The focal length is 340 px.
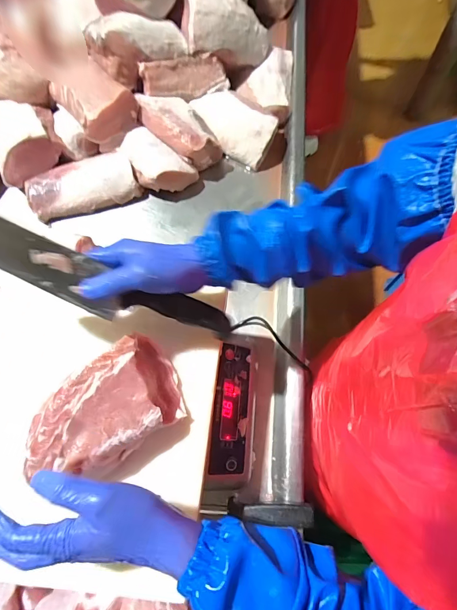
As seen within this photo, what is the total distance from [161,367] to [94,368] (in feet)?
0.255

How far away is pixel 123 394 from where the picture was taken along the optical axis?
35.6 centimetres

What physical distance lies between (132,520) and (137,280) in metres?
0.206

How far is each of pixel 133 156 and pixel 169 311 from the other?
0.433 meters

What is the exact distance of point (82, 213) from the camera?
0.687m

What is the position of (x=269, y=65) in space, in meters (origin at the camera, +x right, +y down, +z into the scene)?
(0.089, -0.494, 0.745)

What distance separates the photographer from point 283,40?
0.888 metres

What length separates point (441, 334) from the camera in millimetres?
202

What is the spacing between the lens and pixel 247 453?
48.4 centimetres

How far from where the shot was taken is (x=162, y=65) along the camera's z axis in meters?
0.701

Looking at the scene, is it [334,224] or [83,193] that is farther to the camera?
[83,193]

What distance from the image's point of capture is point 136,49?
68.0 centimetres

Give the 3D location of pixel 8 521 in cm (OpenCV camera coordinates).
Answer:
(-17.5, 17.4, 26.9)

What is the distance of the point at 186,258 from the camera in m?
0.351

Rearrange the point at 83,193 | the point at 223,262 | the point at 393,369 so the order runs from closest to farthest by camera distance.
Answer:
1. the point at 393,369
2. the point at 223,262
3. the point at 83,193

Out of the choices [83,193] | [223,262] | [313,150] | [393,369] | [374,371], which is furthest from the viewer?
[313,150]

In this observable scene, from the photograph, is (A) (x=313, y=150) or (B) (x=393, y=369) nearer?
(B) (x=393, y=369)

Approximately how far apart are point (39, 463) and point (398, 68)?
2.391 meters

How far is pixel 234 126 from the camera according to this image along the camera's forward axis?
2.290 feet

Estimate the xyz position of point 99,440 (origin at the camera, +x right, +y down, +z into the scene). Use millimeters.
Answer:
(-131, 141, 345)

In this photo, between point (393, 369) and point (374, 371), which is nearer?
point (393, 369)

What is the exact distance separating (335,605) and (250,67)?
2.929ft

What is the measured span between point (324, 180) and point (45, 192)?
4.835 ft
